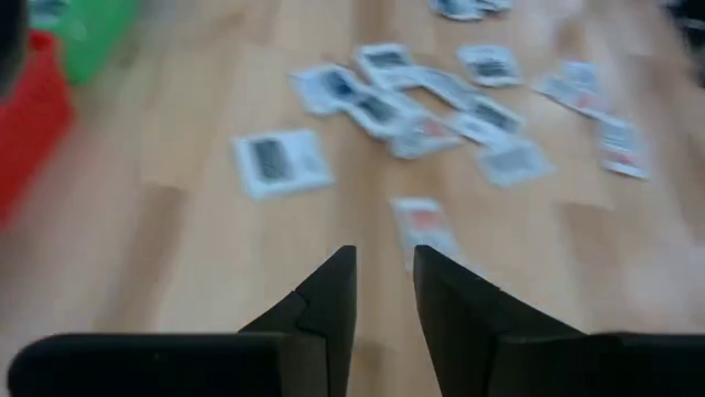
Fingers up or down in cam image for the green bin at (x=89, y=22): Up.
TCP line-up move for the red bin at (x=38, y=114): Left: 19.3 cm, up: 3.3 cm.
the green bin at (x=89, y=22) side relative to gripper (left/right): Left.
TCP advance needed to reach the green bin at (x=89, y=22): 17.0 cm.
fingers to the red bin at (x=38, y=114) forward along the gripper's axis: 11.1 cm.
